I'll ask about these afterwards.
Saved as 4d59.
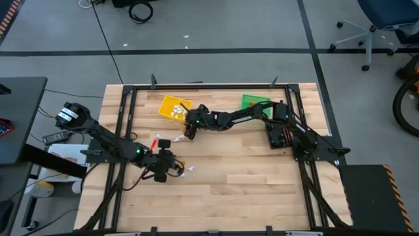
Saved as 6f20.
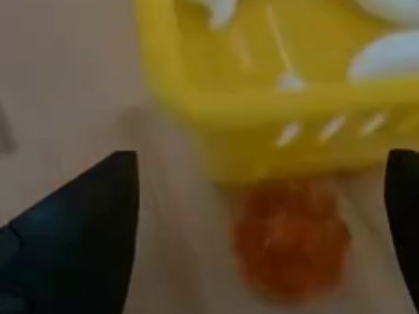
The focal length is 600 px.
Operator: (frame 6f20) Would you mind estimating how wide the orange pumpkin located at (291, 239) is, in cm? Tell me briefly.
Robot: I'd estimate 2.3 cm.
